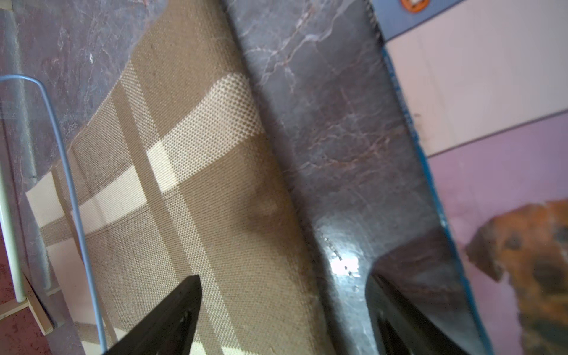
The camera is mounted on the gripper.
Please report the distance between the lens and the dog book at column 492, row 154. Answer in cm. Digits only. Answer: 6.3
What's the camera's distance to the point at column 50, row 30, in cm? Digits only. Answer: 20.9
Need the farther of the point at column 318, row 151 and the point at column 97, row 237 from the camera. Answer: point at column 97, row 237
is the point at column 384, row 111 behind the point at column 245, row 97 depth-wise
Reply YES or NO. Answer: NO
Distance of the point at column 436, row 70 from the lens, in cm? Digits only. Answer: 6.6
